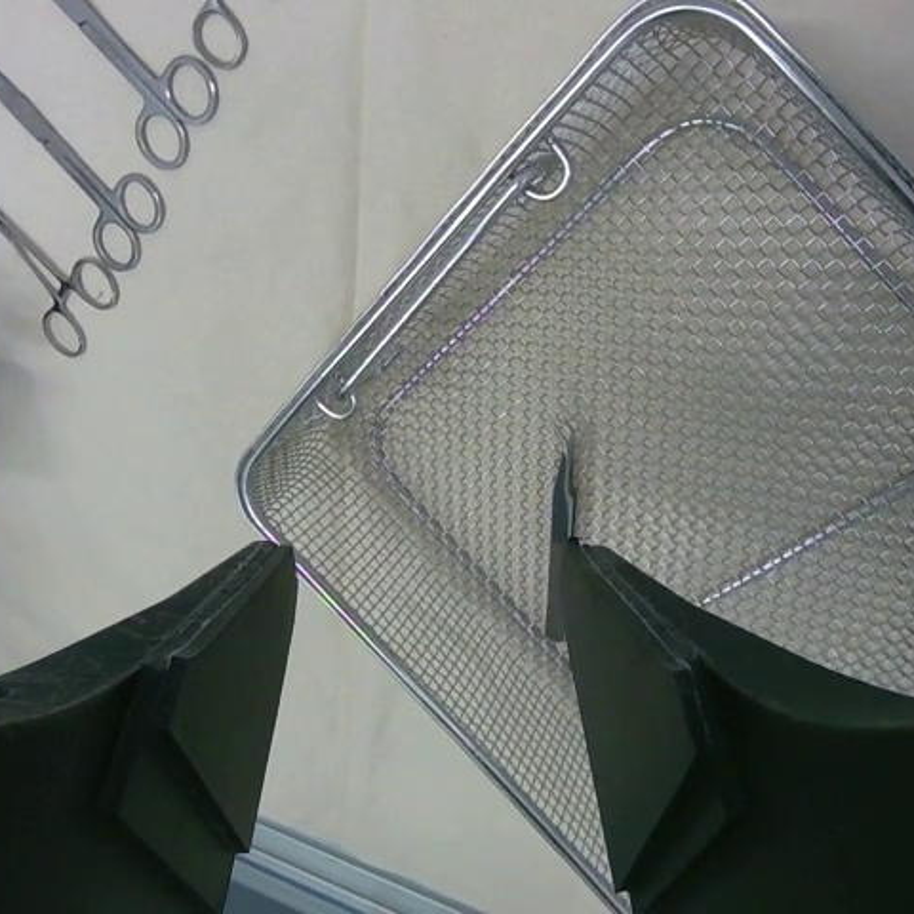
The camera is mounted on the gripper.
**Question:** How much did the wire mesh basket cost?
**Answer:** The photo can't show what the basket cost, so I can't tell.

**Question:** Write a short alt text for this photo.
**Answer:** Open dark gripper jaws over a metal mesh basket with a slim metal tool inside, and ring-handled instruments lying on a pale surface nearby.

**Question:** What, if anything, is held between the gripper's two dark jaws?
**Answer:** Nothing clearly gripped; the jaws are open.

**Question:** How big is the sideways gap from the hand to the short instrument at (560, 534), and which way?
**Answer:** About 6.2 cm to the right, I think.

